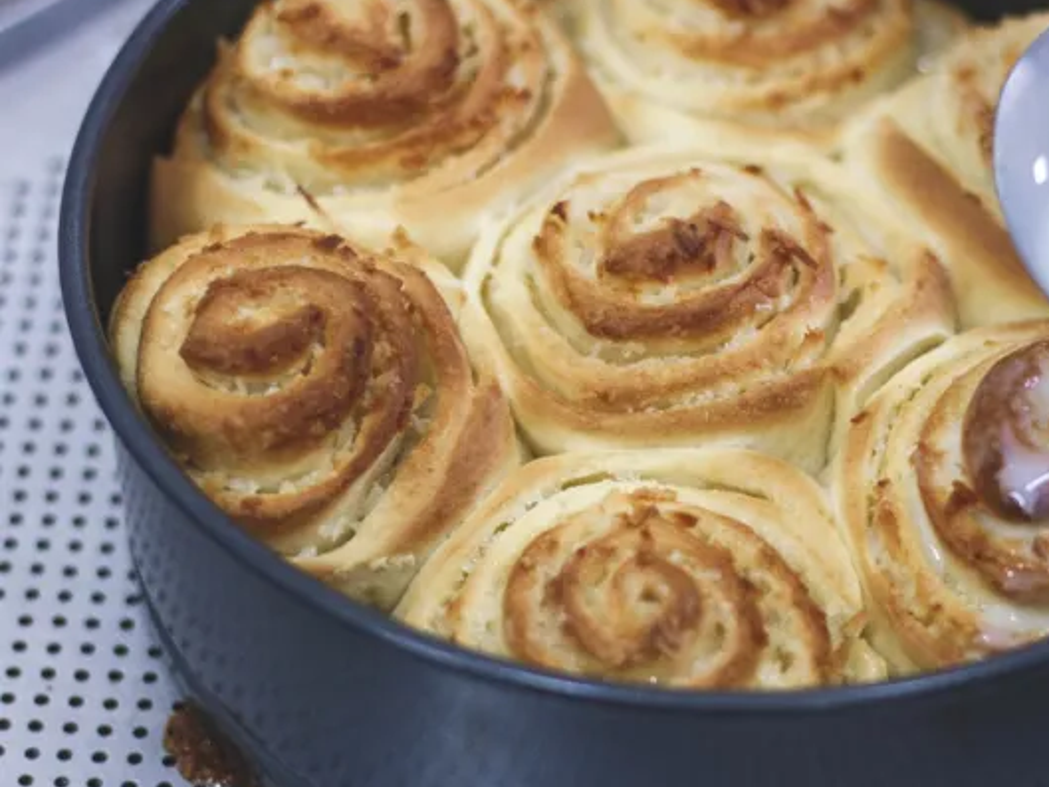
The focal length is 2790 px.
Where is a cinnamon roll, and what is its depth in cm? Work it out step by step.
Pixel: (699, 302)
Endpoints: (465, 318), (948, 290)
Span in the image = sqrt((948 - 465)^2 + (318 - 290)^2) = 484 px
True span ≈ 8.0 cm
Depth = focal length * true span / span in the image = 2790 * 8.0 / 484 = 46.1 cm
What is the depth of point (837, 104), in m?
0.51
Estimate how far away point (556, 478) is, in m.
0.45
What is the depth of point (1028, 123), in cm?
45.4
